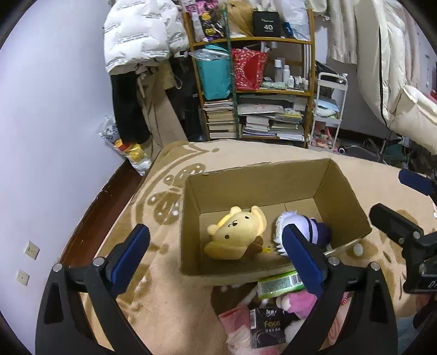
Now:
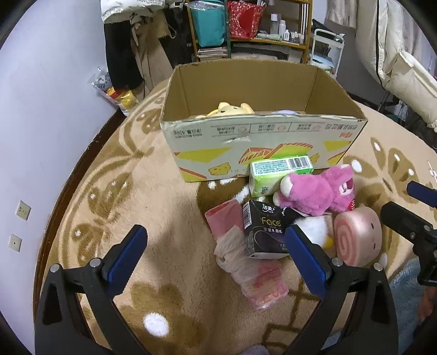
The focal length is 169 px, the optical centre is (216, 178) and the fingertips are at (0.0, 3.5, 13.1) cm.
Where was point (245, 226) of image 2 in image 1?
[251, 327]
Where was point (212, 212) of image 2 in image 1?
[224, 316]
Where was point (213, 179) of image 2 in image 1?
[225, 285]
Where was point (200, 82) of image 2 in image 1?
[210, 190]
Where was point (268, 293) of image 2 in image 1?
out of view
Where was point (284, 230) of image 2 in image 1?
[282, 328]
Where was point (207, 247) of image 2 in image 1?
[220, 337]
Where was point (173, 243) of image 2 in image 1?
[192, 333]
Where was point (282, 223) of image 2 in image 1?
[281, 322]
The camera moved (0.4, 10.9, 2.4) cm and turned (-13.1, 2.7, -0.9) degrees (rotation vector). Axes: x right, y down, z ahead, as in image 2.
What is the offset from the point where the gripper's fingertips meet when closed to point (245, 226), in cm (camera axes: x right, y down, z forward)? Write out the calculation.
Same point in image 1: (251, 327)
Lens distortion: too large to triangulate
Depth by eye ≈ 17.9 cm
Right of the camera ≈ 3.2 cm
Down from the camera ≈ 5.3 cm
Offset = (right, down, depth) − fingertips = (3.2, 5.3, 17.9) − (0.0, 3.5, 13.1) = (3.2, 1.8, 4.8) cm
Between the fingers? no
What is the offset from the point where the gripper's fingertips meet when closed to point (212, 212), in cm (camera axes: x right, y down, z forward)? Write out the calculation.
Same point in image 1: (224, 316)
Lens distortion: too large to triangulate
Depth by eye ≈ 19.5 cm
Right of the camera = (x − centre x) × depth ÷ focal length = (212 − 216) × 19.5 ÷ 169 = -0.5 cm
Down from the camera = (y − centre y) × depth ÷ focal length = (212 − 178) × 19.5 ÷ 169 = 3.9 cm
Offset = (right, down, depth) − fingertips = (-0.5, 3.9, 19.5) − (0.0, 3.5, 13.1) = (-0.5, 0.4, 6.4) cm
Between the fingers? no
